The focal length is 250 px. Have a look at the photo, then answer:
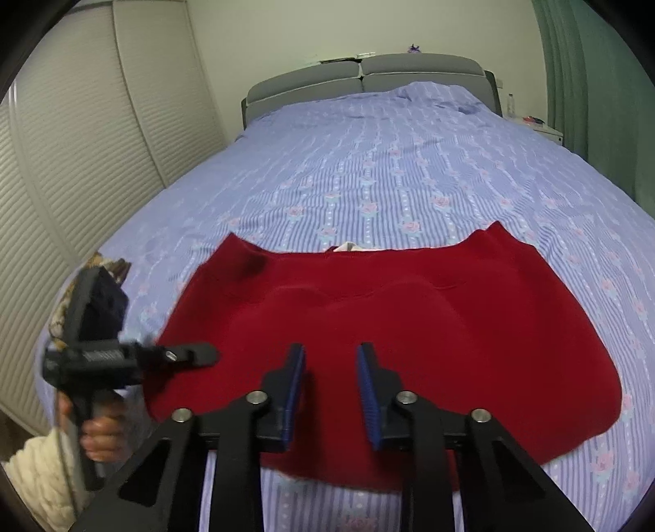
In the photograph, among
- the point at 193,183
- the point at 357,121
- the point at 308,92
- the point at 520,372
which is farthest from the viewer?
the point at 308,92

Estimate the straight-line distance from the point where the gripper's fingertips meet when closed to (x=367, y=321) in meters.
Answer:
0.047

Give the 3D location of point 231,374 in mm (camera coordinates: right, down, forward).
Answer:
(-70, 65, 161)

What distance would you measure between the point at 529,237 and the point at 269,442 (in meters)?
0.320

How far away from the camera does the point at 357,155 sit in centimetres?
48.9

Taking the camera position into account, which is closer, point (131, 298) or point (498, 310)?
point (498, 310)

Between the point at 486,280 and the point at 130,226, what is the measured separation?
950 millimetres

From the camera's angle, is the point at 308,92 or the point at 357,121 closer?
the point at 357,121

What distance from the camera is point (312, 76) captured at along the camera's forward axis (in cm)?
133.1

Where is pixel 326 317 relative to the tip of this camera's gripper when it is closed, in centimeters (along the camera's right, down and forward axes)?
(-0.4, -1.1, 4.9)

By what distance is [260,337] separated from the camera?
17.5cm

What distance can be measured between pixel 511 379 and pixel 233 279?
0.785 feet

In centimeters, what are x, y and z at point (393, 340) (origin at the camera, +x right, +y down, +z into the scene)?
(3.9, 3.6, 15.2)

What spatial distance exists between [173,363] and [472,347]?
215mm

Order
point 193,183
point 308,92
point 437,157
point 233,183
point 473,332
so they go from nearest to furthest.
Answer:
point 473,332 < point 437,157 < point 233,183 < point 193,183 < point 308,92

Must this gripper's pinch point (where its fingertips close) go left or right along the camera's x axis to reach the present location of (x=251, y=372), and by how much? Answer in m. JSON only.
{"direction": "left", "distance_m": 0.054}

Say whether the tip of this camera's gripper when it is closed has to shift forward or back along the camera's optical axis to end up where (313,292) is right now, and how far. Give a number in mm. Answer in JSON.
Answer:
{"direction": "forward", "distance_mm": 74}

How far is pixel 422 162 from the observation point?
415 millimetres

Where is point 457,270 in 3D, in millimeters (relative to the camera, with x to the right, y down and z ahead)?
(105, -10, 191)

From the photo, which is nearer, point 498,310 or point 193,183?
point 498,310

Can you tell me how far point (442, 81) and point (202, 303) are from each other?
179.5cm

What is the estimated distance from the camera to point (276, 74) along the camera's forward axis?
149.2cm

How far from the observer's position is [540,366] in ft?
0.380

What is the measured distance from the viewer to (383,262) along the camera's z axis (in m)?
0.219

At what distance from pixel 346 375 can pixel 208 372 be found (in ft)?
0.349

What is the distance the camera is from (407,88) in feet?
3.297

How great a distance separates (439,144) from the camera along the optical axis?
0.471 meters
